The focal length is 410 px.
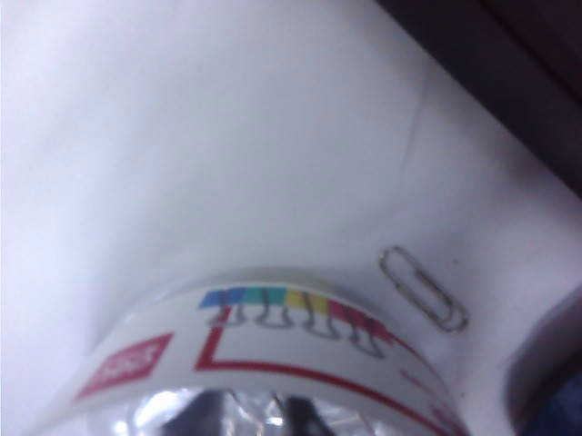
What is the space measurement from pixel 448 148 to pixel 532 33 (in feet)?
0.09

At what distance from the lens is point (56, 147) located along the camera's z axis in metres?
0.09

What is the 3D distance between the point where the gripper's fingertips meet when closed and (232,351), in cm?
2.7

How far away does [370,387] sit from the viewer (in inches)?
2.82

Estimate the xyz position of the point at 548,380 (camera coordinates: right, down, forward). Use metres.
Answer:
(0.062, 0.040, 0.101)

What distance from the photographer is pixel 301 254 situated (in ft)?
0.32

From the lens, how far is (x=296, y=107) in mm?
89

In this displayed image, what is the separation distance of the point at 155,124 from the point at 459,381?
9.6cm

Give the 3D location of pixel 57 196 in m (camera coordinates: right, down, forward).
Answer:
(-0.055, -0.005, 0.096)

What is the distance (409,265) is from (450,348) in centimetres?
2.4

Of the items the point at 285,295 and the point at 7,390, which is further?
the point at 7,390

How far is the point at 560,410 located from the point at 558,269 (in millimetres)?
31

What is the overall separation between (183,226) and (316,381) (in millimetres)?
48

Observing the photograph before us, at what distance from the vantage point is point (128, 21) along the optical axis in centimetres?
8.6

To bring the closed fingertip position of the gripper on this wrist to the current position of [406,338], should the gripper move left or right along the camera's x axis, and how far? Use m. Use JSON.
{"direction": "right", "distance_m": 0.036}

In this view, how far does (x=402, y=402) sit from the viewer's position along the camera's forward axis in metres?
0.07

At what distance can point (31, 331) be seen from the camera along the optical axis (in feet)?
0.34

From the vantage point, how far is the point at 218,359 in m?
0.07

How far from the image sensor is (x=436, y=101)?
8.8cm

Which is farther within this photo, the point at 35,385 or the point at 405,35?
the point at 35,385

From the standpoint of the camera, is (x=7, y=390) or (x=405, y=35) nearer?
(x=405, y=35)

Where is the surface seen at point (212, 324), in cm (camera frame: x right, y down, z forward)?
(-1.6, 2.1, 7.9)

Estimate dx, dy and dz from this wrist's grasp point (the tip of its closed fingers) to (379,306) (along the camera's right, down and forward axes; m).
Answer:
(0.029, -0.015, 0.004)
